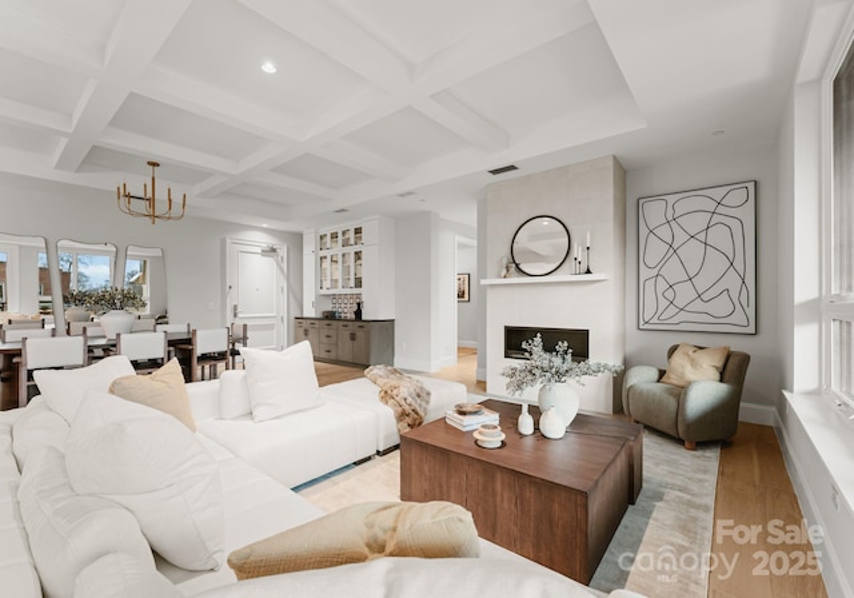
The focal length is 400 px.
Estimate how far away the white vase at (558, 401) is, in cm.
227.0
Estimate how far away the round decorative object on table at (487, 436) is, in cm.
203.5
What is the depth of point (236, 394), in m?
2.557
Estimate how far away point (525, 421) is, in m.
2.207
